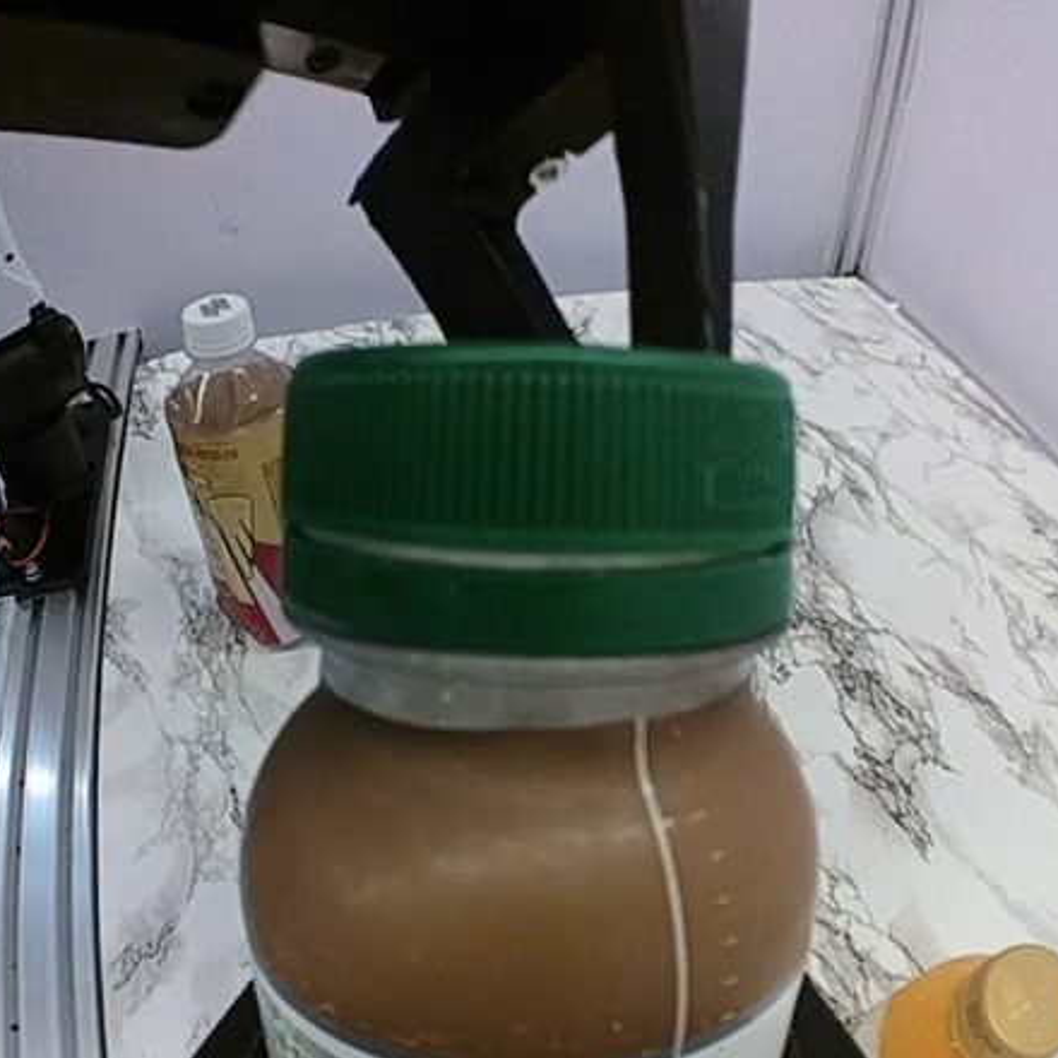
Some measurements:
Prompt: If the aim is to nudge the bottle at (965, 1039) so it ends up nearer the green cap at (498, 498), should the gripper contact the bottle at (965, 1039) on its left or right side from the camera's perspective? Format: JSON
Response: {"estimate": "right"}

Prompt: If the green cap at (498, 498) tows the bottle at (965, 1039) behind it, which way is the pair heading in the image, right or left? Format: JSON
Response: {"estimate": "left"}

